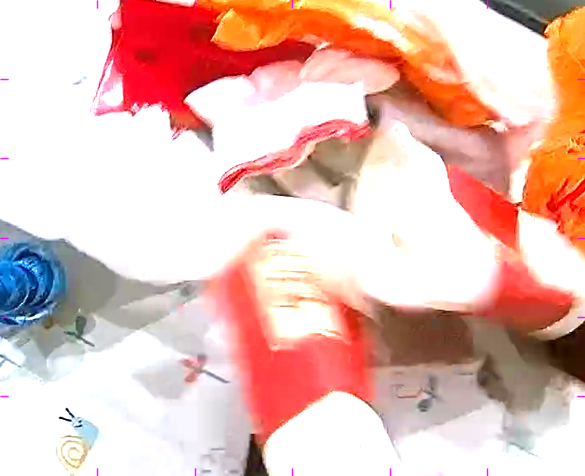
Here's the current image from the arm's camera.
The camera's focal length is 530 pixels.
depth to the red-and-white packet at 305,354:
10.3 cm
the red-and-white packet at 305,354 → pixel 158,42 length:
18.3 cm
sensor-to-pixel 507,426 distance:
19.3 cm
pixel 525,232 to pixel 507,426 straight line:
8.1 cm
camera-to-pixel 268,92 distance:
21.2 cm
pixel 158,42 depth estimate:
23.0 cm
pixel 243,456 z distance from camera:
16.5 cm
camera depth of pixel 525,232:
17.3 cm
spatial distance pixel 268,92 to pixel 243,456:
14.0 cm
